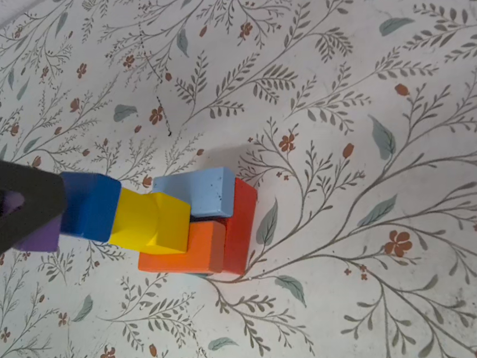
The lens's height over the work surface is 23.5 cm.
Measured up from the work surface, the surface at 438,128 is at 0.0 cm.
